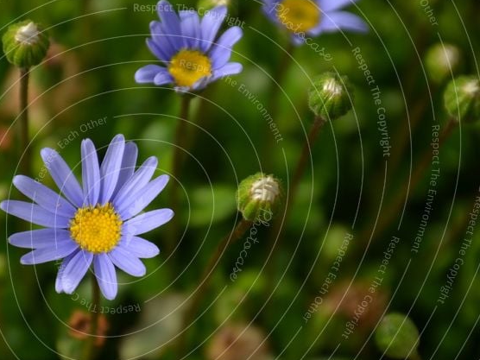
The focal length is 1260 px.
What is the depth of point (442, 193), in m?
0.300
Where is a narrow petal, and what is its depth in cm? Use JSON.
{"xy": [111, 167], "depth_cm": 24.5}
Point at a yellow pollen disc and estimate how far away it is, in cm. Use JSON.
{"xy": [97, 228], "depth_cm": 24.5}
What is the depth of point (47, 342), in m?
0.274
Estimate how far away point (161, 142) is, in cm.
28.0
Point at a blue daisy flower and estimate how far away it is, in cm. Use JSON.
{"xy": [91, 216], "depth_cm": 24.7}
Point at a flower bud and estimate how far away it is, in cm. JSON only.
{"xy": [25, 44], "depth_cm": 23.8}
